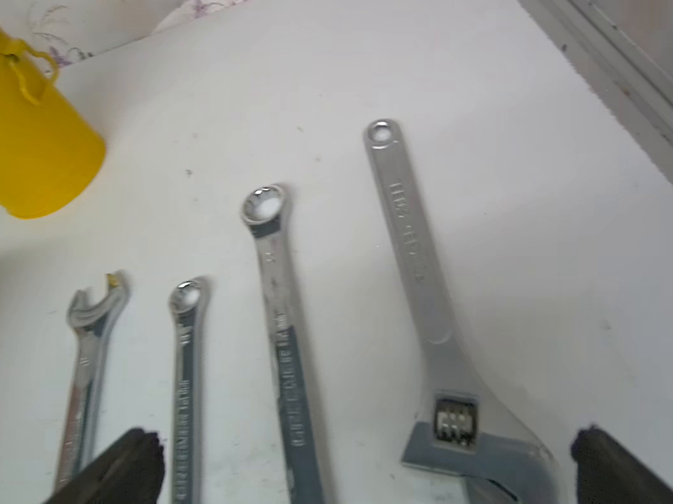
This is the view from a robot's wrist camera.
Question: left or right for the slim silver wrench located at 265,207
Answer: left

Question: How far from the tips of my gripper is the open-ended spanner located at 469,439?
Answer: roughly 0.123 meters

Question: Tell me whether the jaws would still fall short of the slim silver wrench located at 265,207 once pushed 0.13 meters along their axis. Reply YES or NO.
Answer: YES

